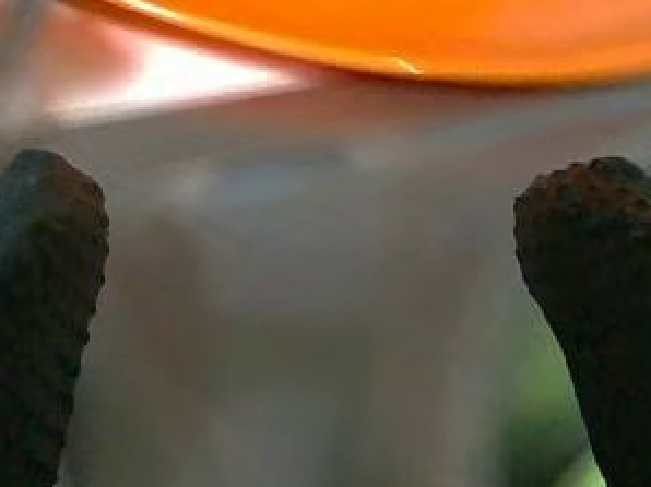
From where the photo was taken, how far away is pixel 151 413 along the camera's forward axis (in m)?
0.119

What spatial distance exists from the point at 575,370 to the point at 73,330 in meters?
0.053

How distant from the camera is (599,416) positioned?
0.092 metres

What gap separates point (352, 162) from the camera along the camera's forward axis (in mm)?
161

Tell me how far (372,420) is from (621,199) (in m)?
0.053

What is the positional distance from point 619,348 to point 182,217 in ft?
0.254

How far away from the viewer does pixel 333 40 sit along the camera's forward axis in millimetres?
168

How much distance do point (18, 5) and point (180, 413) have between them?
9.0 centimetres

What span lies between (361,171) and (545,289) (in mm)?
63

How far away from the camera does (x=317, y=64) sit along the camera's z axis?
17.6 centimetres

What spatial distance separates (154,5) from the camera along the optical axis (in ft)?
0.530

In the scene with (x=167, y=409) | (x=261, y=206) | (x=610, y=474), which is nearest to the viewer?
(x=610, y=474)

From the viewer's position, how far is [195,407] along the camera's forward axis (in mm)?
122

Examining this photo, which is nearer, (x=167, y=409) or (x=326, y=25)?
(x=167, y=409)

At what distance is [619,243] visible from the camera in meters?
0.087

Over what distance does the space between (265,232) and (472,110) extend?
0.058 meters

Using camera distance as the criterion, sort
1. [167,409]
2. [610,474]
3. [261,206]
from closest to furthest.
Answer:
[610,474], [167,409], [261,206]

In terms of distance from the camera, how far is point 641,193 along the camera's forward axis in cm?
9.2

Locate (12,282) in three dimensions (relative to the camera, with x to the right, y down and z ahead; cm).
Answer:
(-2.7, 0.3, 7.3)

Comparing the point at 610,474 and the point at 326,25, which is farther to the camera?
the point at 326,25

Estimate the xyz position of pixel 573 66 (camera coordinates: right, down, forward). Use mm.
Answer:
(50, -36, 175)

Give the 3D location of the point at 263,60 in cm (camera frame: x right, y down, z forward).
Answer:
(-1.3, -3.8, 17.4)
